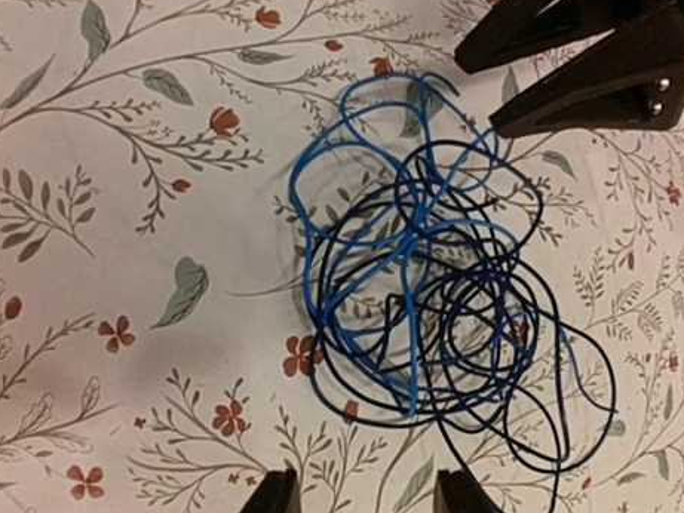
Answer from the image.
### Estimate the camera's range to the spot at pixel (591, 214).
257 millimeters

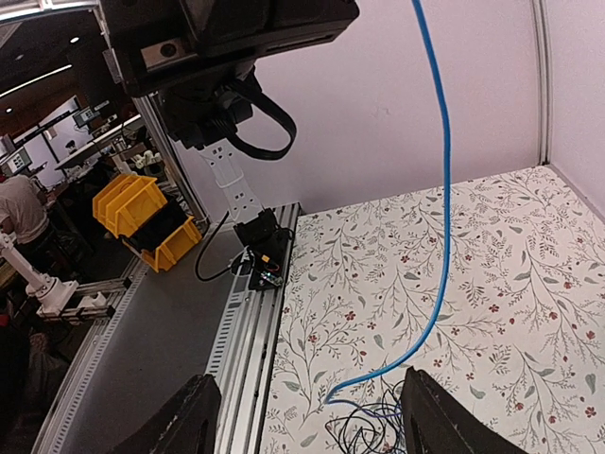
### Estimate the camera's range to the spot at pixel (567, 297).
403 millimeters

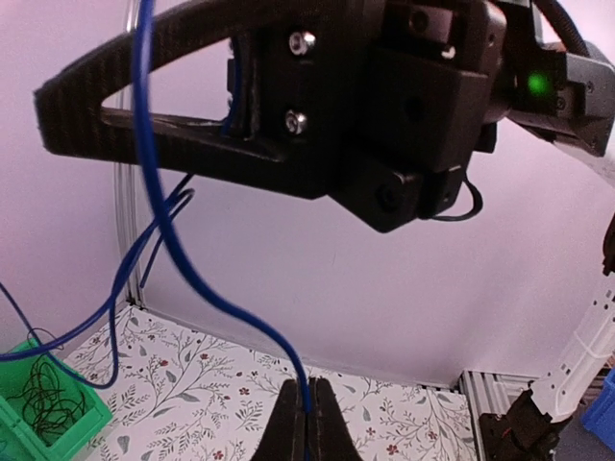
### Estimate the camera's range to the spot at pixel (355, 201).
91 millimeters

